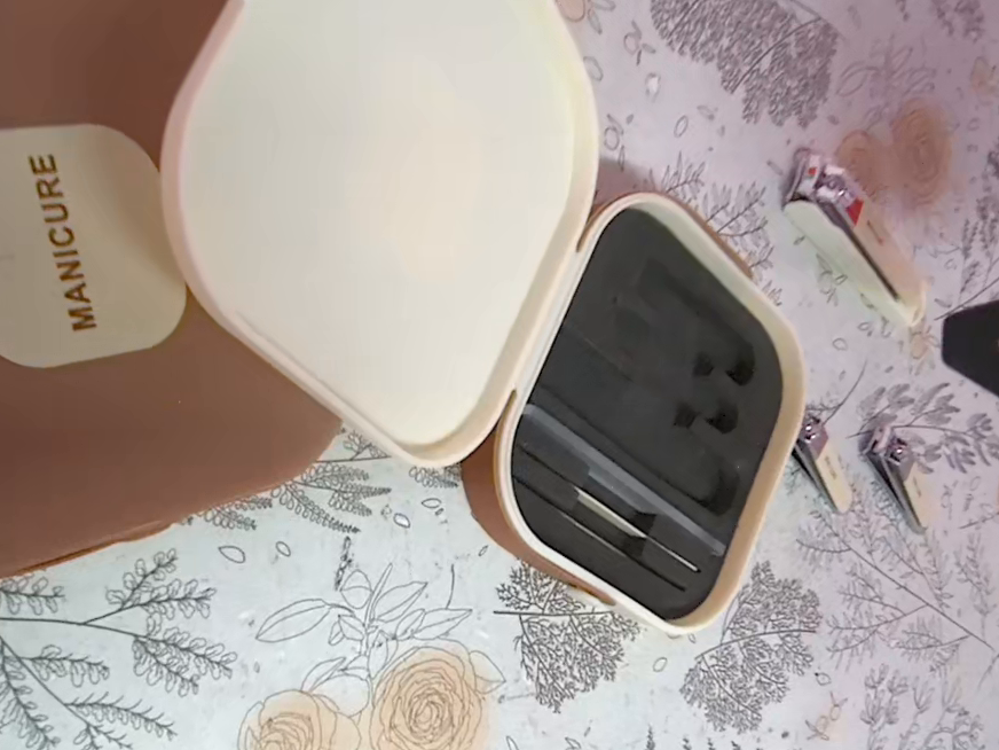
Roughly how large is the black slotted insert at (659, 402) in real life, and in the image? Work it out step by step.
True size ≈ 9.5 cm
Opposite edges: (586, 570), (715, 276)
Size in the image = √((715 − 586)² + (570 − 276)²) = 321 px
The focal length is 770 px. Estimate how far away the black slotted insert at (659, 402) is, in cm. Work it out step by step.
Distance from the camera = focal length × true size ÷ size in the image = 770 × 9.5 ÷ 321 = 22.8 cm
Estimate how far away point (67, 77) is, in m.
0.14
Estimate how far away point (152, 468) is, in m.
0.15
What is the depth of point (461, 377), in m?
0.19
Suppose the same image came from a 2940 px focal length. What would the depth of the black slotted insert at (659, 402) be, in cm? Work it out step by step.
Distance from the camera = focal length × true size ÷ size in the image = 2940 × 9.5 ÷ 321 = 87.0 cm
